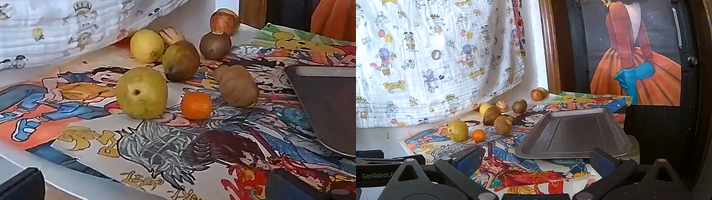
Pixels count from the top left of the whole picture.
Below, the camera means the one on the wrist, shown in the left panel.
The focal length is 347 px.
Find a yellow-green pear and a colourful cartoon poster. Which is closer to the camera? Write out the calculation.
Yellow-green pear: pixel (142, 92), depth ≈ 32.7 cm
Colourful cartoon poster: pixel (198, 164), depth ≈ 24.9 cm
Compare the depths: 24.9 < 32.7
Closer to the camera: colourful cartoon poster
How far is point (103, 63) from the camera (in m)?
0.536
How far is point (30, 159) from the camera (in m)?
0.272
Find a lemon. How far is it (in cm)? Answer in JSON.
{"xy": [147, 45], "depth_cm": 54.5}
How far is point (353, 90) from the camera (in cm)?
44.6
